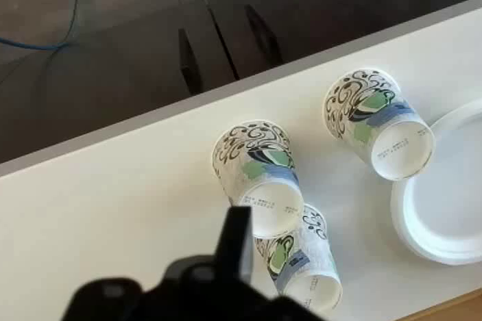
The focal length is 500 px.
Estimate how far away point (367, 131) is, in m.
0.447
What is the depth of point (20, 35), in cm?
122.4
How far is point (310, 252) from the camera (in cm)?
50.3
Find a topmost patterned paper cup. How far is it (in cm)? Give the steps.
Position in the image: (371, 119)
Opposite edges: (354, 150), (405, 99)
Apparent size = √((405 - 354)² + (150 - 99)²) = 72 px
Physical size ≈ 6.5 cm
Distance from the camera = focal length · physical size / apparent size = 500 · 6.5 / 72 = 45.1 cm
